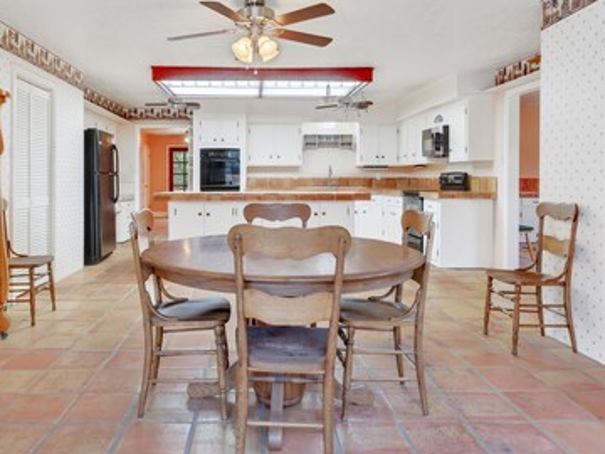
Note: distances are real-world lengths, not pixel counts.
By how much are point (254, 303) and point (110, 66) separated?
426cm

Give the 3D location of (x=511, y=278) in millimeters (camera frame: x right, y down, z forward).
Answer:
(1363, 324, 3209)

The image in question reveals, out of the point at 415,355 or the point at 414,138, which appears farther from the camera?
the point at 414,138

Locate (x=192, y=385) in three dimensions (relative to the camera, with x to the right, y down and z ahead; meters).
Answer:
(-0.58, 0.81, 2.37)

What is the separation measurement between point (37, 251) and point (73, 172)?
109cm

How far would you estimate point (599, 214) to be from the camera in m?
3.01

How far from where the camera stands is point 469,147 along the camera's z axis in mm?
5532

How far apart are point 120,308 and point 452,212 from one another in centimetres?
396

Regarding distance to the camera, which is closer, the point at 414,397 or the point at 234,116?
the point at 414,397

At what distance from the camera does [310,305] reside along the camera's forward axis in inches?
65.7

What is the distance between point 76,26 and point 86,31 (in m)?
0.13

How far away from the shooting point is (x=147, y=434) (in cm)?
202

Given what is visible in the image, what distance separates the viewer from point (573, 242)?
3.11 m

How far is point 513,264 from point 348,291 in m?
4.38

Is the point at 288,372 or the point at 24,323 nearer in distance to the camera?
the point at 288,372

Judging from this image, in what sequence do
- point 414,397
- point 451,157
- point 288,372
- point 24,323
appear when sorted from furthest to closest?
point 451,157
point 24,323
point 414,397
point 288,372

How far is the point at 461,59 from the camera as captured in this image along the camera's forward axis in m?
5.00

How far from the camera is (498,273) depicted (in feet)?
10.8

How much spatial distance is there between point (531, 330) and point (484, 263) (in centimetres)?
229

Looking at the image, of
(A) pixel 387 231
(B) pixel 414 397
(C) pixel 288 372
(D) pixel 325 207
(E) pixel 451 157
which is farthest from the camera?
(A) pixel 387 231

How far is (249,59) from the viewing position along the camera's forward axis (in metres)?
3.34

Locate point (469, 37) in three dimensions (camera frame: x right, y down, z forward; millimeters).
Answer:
(1522, -1757, 4251)

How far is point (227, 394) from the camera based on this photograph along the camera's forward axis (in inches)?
93.4
